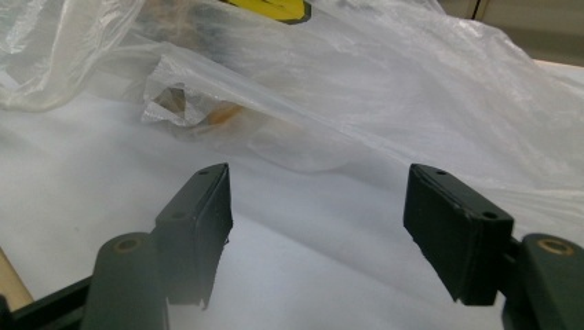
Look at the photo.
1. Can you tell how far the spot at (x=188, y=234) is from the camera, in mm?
about 65mm
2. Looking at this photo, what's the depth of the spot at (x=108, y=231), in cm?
about 19.9cm
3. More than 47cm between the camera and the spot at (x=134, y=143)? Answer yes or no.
no
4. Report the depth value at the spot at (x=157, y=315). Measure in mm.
about 47mm
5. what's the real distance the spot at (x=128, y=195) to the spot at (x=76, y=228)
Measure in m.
about 0.038m
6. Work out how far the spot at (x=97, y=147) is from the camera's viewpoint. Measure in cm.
about 27.4cm
